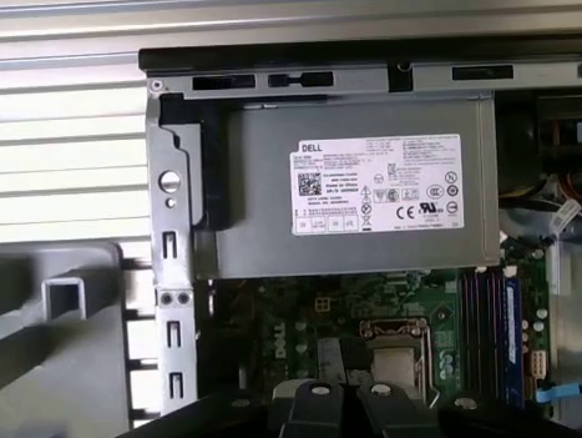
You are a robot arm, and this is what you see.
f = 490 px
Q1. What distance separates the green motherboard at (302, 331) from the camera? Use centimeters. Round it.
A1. 37 centimetres.

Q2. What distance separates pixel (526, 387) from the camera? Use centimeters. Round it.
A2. 36 centimetres.

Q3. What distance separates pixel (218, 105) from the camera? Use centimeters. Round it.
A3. 22 centimetres.

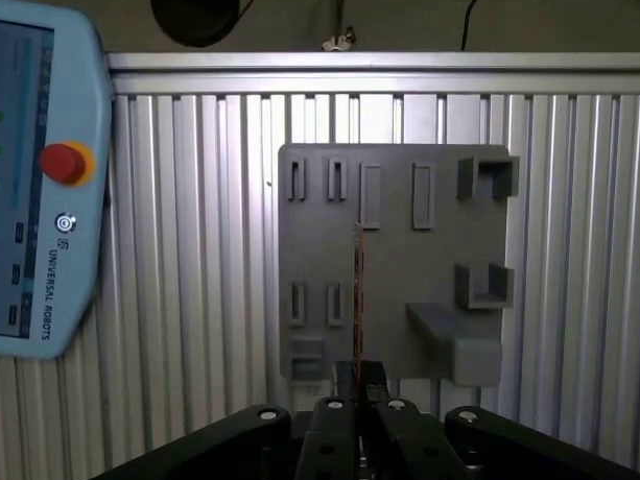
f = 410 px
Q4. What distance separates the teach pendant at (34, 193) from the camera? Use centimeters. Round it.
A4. 34 centimetres.

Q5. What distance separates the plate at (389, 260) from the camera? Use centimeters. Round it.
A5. 37 centimetres.

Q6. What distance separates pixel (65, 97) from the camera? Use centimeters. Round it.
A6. 34 centimetres.

